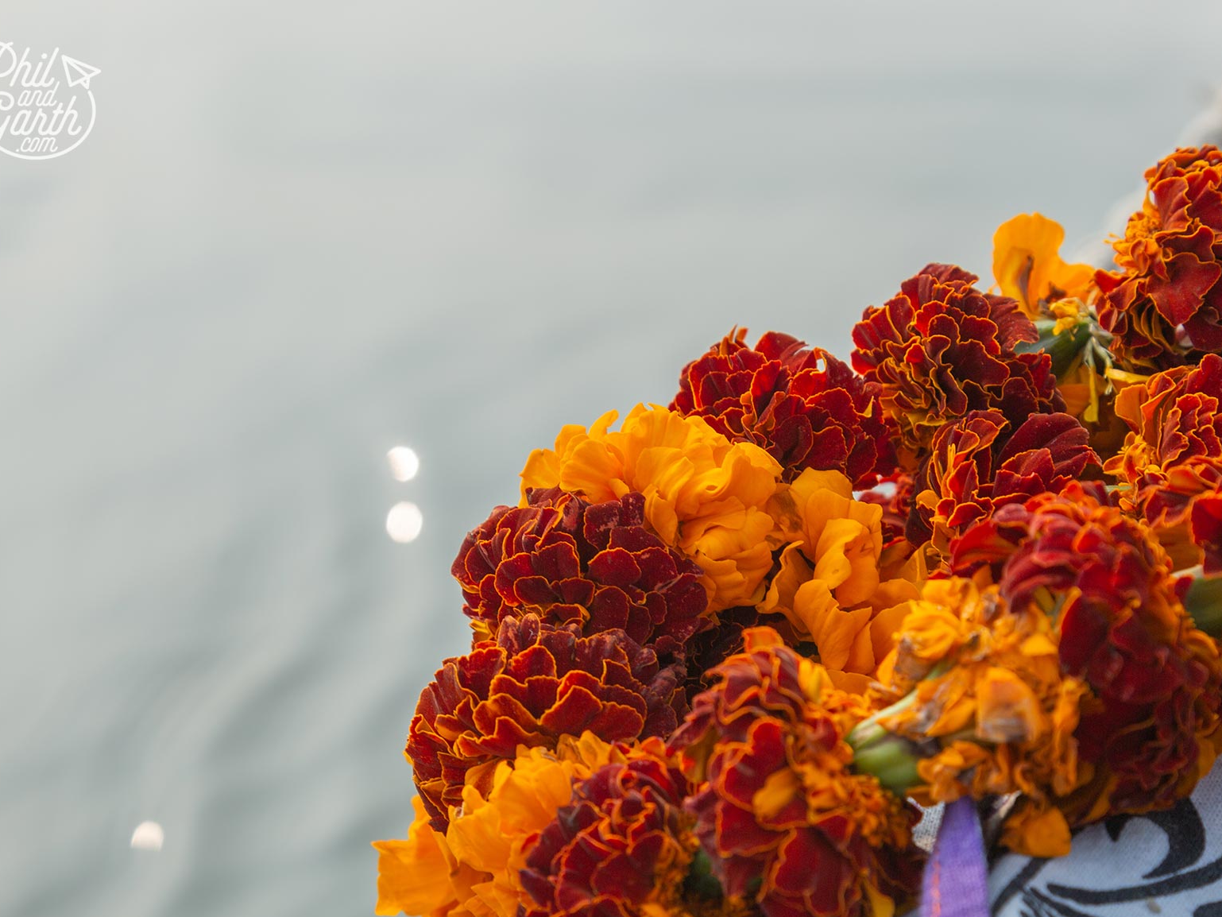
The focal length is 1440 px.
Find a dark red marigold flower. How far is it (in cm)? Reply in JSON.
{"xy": [1118, 648], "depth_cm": 21.0}
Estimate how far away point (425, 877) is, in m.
0.290
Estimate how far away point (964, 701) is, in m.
0.217
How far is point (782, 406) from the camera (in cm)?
31.0
